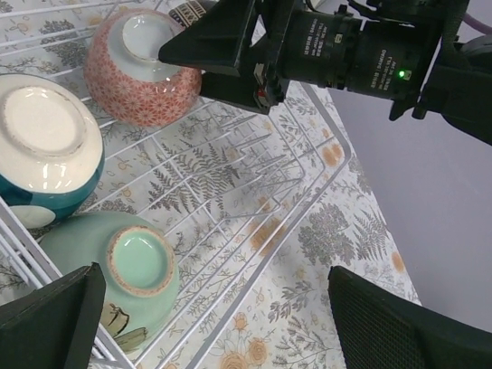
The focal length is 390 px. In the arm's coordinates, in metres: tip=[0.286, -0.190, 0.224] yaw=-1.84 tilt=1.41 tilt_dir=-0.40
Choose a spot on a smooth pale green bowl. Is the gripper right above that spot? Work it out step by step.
Smooth pale green bowl: pixel (127, 271)
Going straight down, the gripper lands at: (41, 348)
Error right in the image ≈ 0.023 m
Error up in the image ≈ 0.043 m
Image right, in the arm's axes = (cos(yaw), sin(yaw)) = (cos(-1.84), sin(-1.84)) = (-0.266, -0.964)
Image up, in the arm's axes = (-sin(yaw), cos(yaw)) = (0.964, -0.266)
Move = error right × image right + error up × image up = 0.023 × (-0.266, -0.964) + 0.043 × (0.964, -0.266) = (0.035, -0.034) m
New position = tip + move = (0.286, -0.190) + (0.035, -0.034) = (0.321, -0.224) m
Length of the move = √(0.035² + (-0.034)²) = 0.049 m
Lined up (within 0.02 m)? 0.049 ≥ 0.02, so no
